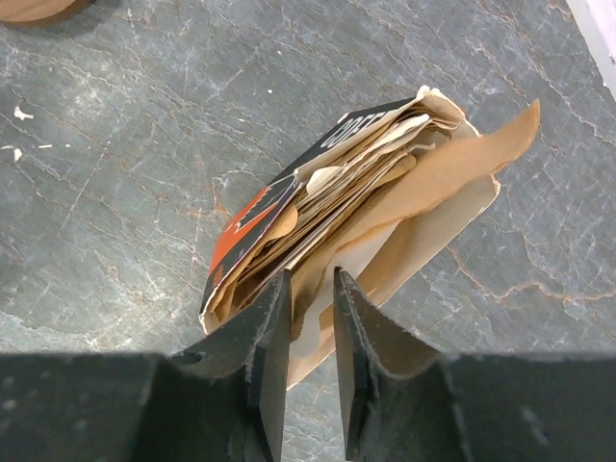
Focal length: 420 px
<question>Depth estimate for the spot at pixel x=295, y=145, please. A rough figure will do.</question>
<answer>29 cm.</answer>
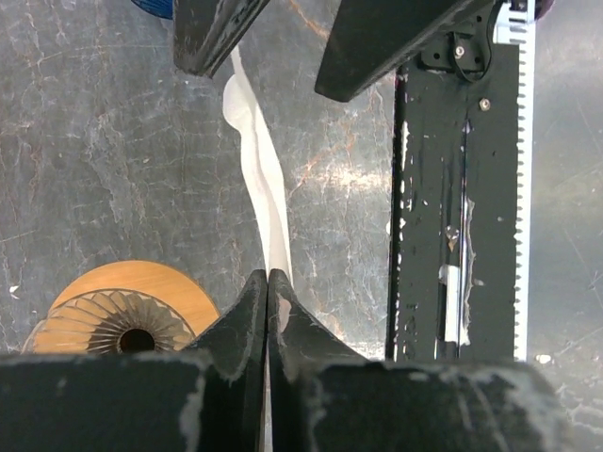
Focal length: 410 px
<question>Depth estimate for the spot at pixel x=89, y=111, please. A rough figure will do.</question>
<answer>35 cm.</answer>
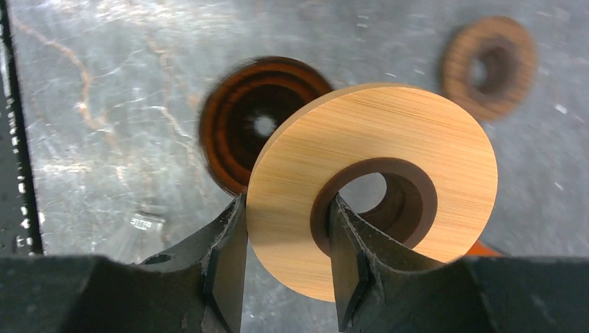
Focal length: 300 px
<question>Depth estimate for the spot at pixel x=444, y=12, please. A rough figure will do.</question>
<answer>30 cm.</answer>
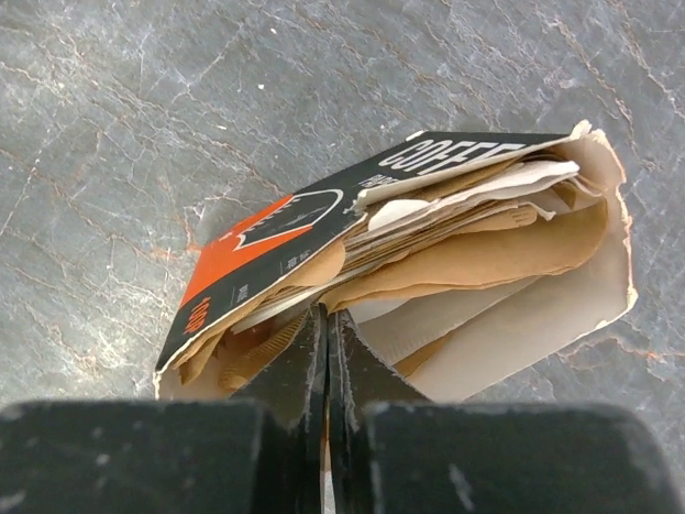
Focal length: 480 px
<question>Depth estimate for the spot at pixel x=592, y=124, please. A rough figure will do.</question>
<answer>27 cm.</answer>
